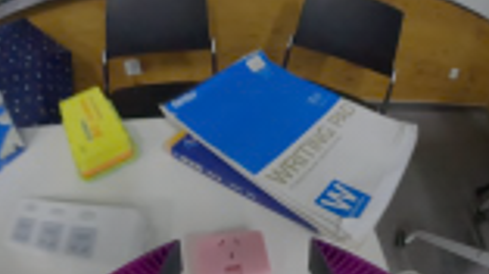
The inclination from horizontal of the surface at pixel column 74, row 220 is 2°.
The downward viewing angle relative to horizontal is 42°.
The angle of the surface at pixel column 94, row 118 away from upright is 90°.
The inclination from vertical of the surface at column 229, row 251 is 87°.
